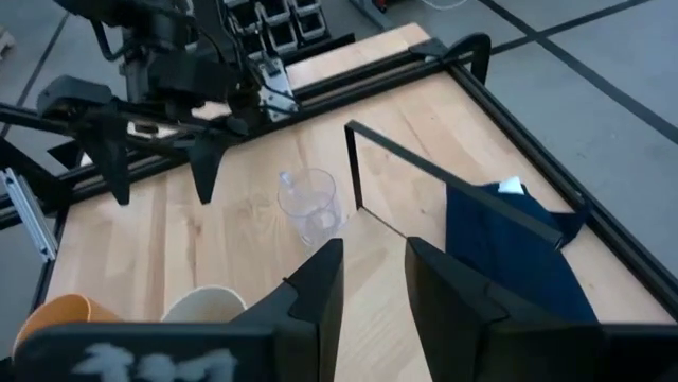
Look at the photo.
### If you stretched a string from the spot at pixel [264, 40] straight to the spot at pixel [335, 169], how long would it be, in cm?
177.8 centimeters.

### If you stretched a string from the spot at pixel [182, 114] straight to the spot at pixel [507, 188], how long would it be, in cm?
35.4 centimeters.

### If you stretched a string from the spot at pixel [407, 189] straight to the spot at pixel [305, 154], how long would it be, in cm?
18.2 centimeters.

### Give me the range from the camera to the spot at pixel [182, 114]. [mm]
333 millimeters.

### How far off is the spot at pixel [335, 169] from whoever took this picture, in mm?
536 millimeters.

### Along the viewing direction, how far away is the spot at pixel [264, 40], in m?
2.025 meters.

